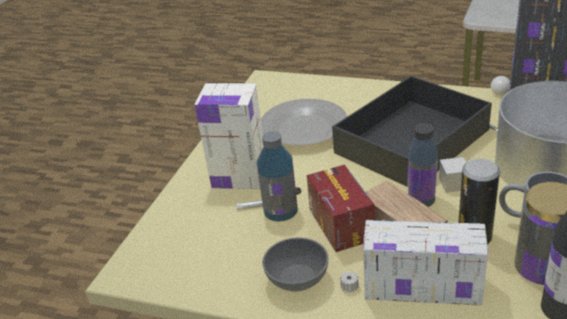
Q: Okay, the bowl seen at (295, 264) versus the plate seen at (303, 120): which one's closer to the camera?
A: I'd say the bowl.
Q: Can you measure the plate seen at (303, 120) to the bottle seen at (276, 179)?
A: Roughly 32.1 centimetres.
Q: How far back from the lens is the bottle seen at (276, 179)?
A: 104.8 centimetres from the camera.
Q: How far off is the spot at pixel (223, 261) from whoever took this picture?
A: That's 103.1 centimetres.
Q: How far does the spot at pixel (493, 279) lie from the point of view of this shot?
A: The spot at pixel (493, 279) sits about 94.3 centimetres away.
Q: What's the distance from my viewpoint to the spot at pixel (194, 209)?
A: Somewhere near 114.6 centimetres.
